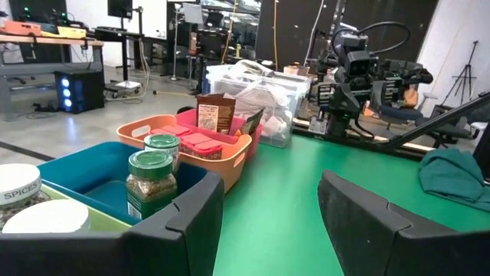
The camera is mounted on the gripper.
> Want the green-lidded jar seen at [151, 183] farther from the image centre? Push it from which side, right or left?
Right
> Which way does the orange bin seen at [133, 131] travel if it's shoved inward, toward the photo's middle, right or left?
Right
